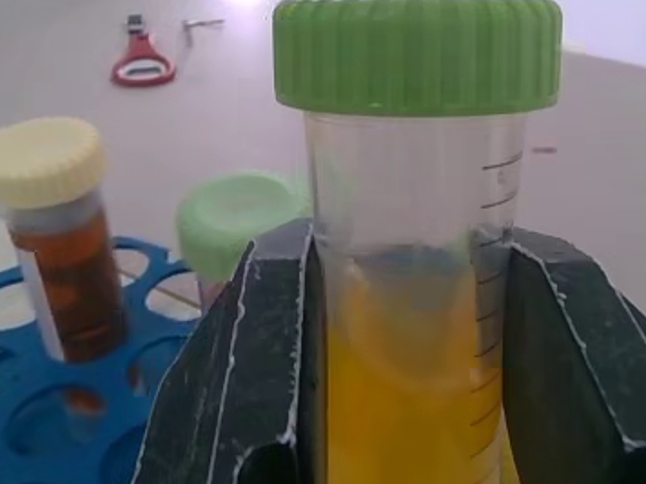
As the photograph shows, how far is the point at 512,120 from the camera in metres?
0.077

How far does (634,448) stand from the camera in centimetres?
5.9

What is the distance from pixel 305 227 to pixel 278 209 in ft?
0.314

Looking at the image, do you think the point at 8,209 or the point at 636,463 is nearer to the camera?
the point at 636,463

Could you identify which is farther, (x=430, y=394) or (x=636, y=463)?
(x=430, y=394)

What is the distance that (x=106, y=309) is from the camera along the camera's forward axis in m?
0.229

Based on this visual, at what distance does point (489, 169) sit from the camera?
7.8 centimetres

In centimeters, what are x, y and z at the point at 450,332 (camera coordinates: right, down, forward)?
(1.5, 1.0, 8.5)

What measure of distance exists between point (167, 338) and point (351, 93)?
187 mm

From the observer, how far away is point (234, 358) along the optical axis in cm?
6.6

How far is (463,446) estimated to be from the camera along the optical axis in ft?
0.306

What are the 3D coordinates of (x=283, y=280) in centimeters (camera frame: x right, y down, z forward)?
(-0.4, 0.4, 7.7)

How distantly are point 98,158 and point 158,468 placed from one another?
159 millimetres

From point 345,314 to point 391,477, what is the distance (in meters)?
0.023

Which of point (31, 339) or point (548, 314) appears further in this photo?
point (31, 339)

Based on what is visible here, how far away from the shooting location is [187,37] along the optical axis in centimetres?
59.3

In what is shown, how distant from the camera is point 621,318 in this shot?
7.1 centimetres

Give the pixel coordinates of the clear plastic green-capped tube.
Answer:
(414, 345)
